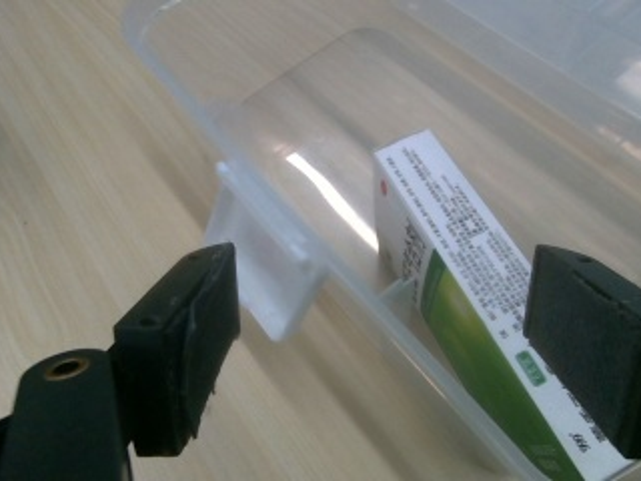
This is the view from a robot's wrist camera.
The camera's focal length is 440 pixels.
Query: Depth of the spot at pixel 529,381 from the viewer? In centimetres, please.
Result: 14 centimetres.
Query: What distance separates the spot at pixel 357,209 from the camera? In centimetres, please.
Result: 28 centimetres.
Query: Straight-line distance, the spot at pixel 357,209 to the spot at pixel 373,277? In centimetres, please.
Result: 5 centimetres.
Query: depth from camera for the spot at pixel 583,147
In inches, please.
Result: 11 inches.
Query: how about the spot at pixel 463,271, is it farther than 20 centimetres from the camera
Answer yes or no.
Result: No.
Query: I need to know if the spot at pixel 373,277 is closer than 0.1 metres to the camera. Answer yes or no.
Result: No.
